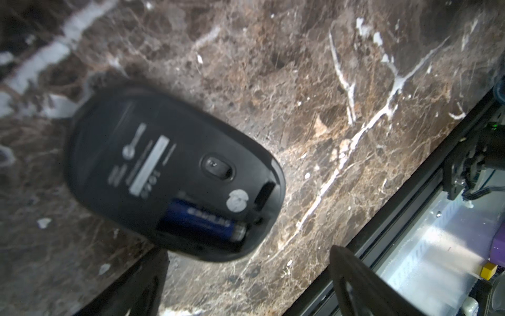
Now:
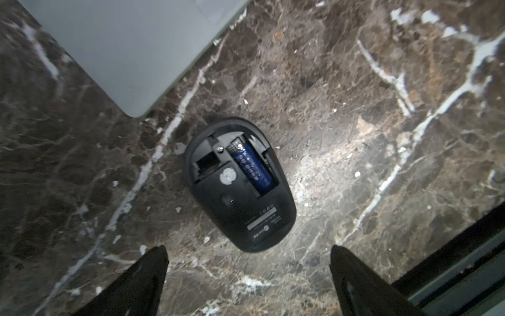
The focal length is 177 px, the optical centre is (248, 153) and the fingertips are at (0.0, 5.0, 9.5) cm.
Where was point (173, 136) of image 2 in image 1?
[45, 79]
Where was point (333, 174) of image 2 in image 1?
[287, 174]
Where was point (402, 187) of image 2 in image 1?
[336, 190]
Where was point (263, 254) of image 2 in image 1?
[196, 275]
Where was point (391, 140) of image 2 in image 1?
[336, 145]
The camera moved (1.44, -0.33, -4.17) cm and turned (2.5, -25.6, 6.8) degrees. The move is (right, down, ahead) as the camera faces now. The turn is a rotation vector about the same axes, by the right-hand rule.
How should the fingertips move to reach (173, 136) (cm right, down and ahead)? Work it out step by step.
In image 1: (45, 79)
Lens distortion: small, but non-square pixels can throw off triangulation
Depth ≈ 14.1 cm
Right of the camera = (x − centre x) × depth ÷ focal length = (173 − 248) × 14.1 ÷ 177 = -6.0 cm
Down from the camera = (y − centre y) × depth ÷ focal length = (136 − 153) × 14.1 ÷ 177 = -1.4 cm
Offset = (right, down, depth) − fingertips = (-6.0, -1.4, 14.1) − (0.0, 5.0, 9.5) = (-6.0, -6.4, 4.6) cm
If I closed now, would that point be between the fingertips? no
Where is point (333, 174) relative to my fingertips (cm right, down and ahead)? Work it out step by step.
In image 1: (287, 174)
Lens distortion: small
With the camera's turn undone = (287, 174) rotated by (-2.5, 25.6, -6.8) degrees = (391, 177)
Disparity in x = 391 − 333 = 58 px
Pixels from centre = 391 − 248 = 143 px
Depth = (focal length × move right − pixels from centre × move ahead) ÷ disparity = (177 × 1.44 − 143 × (-4.17)) ÷ 58 = (254.88 − (-596.31)) ÷ 58 = 851.19 ÷ 58 = 14.7 cm
Right of the camera = (x − centre x) × depth ÷ focal length = (333 − 248) × 14.7 ÷ 177 = 7.1 cm
Down from the camera = (y − centre y) × depth ÷ focal length = (174 − 153) × 14.7 ÷ 177 = 1.7 cm
Offset = (right, down, depth) − fingertips = (7.1, 1.7, 14.7) − (0.0, 5.0, 9.5) = (7.1, -3.3, 5.2) cm
If I closed now, would that point be between the fingertips? no
